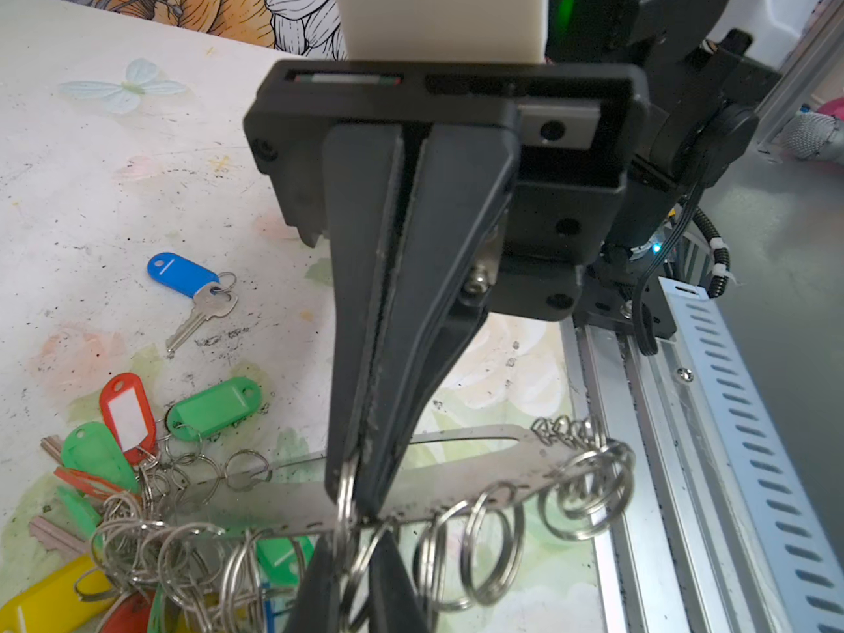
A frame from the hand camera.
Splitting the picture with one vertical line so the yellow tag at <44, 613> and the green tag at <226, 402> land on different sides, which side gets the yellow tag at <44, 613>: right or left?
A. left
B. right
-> A
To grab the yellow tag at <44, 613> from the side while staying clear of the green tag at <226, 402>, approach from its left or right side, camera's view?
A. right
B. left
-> B
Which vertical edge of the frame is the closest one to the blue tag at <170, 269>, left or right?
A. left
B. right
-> A
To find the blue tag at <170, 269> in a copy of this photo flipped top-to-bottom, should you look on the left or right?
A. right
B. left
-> B
